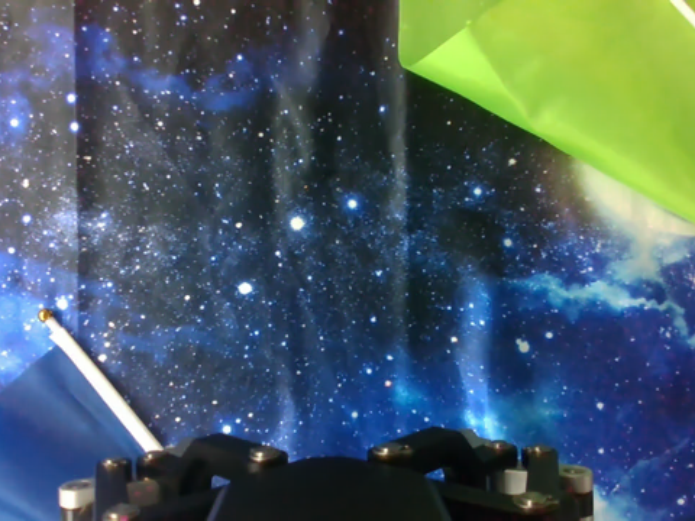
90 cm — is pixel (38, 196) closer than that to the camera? yes
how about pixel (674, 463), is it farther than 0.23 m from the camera yes
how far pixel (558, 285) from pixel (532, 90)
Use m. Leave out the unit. 0.124
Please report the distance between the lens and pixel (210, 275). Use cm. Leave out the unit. 41.7
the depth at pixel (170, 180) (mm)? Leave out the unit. 416
